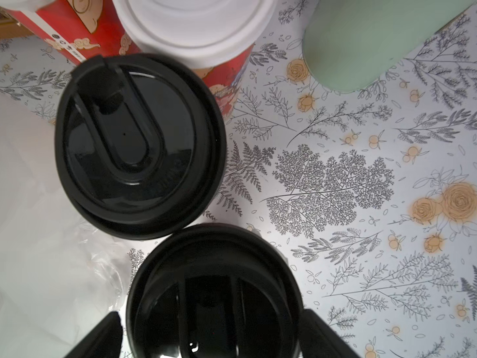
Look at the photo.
- Placing a thin print of this photo face up on a lightbox and looking down, which side would the black lid located at (x=140, y=142) appear on: right or left?
- Left
- If you faced the camera, which of your ears, left or right, would be nearer to the black lid located at (x=140, y=142)?
- Right
